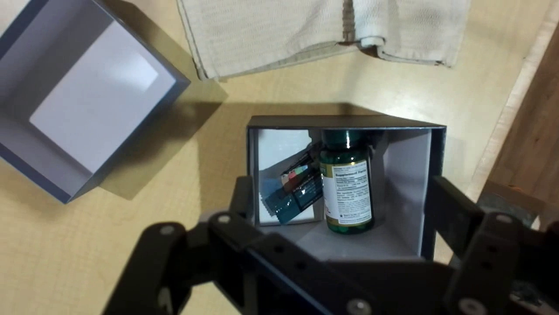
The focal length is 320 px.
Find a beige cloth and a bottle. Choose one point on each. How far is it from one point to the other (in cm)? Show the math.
Beige cloth: pixel (249, 35), depth ≈ 32.0 cm
Bottle: pixel (344, 153), depth ≈ 31.5 cm
Gap in the image plane ≈ 15.1 cm
Depth gap = 32.0 − 31.5 = 0.5 cm
Distance = √(gap in the image plane² + depth gap²) = √(15.1² + 0.5²) = 15.1 cm
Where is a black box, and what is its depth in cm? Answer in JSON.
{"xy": [418, 153], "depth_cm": 29.4}
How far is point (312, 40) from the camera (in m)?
0.307
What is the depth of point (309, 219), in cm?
36.5
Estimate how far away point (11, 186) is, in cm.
34.8
